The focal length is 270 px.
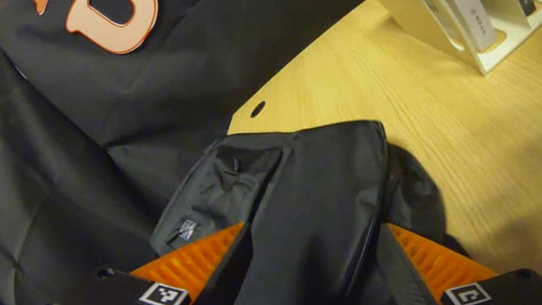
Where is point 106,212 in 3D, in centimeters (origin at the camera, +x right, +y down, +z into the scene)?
(-59.5, 25.7, 78.8)

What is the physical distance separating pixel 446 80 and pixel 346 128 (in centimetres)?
13.3

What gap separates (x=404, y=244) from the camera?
0.112 metres

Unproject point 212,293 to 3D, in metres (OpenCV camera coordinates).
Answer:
(-0.025, 0.063, 0.087)

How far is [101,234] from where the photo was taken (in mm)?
743

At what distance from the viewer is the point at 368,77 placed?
360 mm

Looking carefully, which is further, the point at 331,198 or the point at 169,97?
the point at 169,97

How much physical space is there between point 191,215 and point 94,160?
72.7cm

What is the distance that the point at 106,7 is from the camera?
0.553 m

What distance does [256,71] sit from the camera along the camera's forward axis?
74.6 centimetres

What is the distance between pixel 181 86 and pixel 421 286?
0.833m

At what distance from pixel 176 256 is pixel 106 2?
0.829m

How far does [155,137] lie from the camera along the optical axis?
37.15 inches

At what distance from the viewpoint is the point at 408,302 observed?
8.2 cm

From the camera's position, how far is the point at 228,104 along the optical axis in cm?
84.9

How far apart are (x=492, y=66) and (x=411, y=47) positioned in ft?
0.485

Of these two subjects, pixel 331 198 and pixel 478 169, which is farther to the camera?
pixel 331 198

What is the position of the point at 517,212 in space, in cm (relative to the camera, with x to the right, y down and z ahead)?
(17.1, 5.7, 12.0)

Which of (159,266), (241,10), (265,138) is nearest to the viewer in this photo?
(159,266)

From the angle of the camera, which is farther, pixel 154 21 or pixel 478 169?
pixel 154 21

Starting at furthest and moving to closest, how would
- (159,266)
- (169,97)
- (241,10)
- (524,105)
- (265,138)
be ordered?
(169,97)
(241,10)
(265,138)
(524,105)
(159,266)

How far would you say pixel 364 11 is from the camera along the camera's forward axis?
0.509 meters

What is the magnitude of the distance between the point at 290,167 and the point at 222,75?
545 mm
